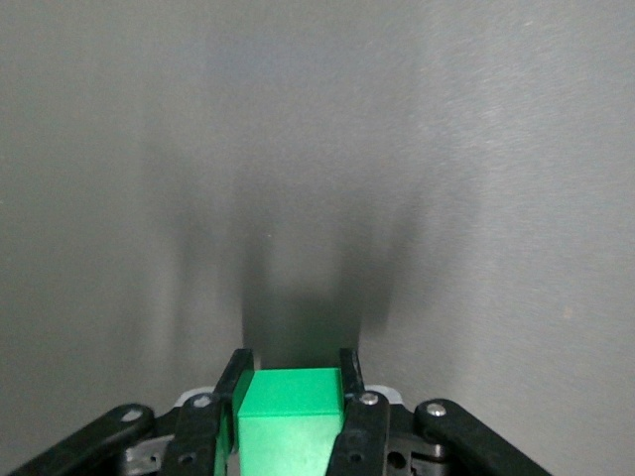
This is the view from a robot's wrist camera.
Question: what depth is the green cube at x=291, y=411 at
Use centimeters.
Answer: 12.2

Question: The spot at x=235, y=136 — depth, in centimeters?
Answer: 16.0

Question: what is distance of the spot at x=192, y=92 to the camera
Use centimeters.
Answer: 16.1

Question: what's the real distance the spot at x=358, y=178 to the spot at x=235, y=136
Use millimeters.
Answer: 54

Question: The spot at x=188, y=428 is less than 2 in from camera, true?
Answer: No

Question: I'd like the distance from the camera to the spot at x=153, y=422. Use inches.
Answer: 4.4

